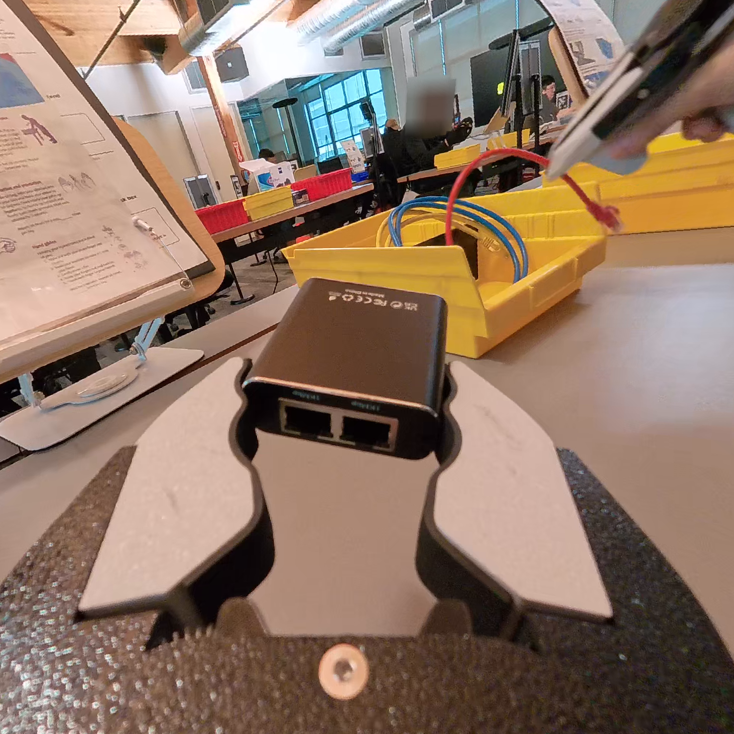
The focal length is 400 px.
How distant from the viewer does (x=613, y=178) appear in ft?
1.936

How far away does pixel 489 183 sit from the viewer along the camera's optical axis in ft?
16.142

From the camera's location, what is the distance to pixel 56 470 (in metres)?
0.346

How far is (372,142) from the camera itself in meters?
4.270

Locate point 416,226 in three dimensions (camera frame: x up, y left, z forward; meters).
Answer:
(0.201, -0.070, 0.603)

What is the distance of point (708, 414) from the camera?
246 millimetres

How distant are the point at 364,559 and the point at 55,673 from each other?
168mm

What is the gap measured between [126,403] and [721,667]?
0.512m

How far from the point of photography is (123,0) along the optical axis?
5.079 meters

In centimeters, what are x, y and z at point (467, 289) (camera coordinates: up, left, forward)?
(6.0, -7.9, 32.7)

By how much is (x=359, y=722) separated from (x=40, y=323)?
43.4 centimetres

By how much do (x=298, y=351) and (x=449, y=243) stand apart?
339mm

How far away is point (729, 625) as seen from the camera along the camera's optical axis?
14.5 cm

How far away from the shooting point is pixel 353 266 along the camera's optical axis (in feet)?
1.367

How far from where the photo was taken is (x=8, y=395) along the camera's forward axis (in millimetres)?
1522

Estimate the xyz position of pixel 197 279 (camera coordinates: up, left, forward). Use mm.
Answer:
(102, 202, 474)
